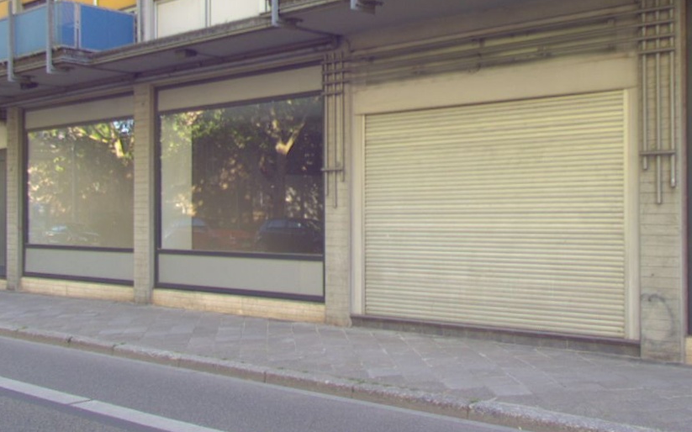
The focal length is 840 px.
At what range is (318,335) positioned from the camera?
32.7ft

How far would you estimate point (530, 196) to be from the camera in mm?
9000

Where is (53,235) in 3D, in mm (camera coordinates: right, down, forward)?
(-5683, 377, 16047)

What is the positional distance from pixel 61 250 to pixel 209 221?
5.04 meters

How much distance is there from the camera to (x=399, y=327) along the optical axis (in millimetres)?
10004

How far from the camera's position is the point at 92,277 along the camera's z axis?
46.2 feet

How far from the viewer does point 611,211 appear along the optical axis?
848 centimetres

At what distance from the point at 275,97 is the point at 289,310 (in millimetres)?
2813

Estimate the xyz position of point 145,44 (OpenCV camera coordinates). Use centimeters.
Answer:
(-317, -262, 1302)

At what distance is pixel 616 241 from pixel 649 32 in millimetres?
1983

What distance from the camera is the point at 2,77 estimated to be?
13.2 metres

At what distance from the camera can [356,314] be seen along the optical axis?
34.4 feet

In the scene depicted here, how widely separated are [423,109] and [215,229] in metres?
10.4

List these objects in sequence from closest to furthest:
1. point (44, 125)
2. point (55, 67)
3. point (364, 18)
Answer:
point (364, 18)
point (55, 67)
point (44, 125)

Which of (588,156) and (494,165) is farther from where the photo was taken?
(494,165)

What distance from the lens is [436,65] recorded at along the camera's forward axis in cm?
959

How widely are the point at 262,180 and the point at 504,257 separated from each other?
12.0 metres

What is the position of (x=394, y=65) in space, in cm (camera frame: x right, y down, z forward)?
(58, -177, 1007)

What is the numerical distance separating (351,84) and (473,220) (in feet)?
7.72

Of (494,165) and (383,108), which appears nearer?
(494,165)

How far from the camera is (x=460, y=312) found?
956 cm

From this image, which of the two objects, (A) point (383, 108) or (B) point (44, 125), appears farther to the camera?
(B) point (44, 125)

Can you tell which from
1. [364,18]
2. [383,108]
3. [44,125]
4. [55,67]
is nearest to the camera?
[364,18]
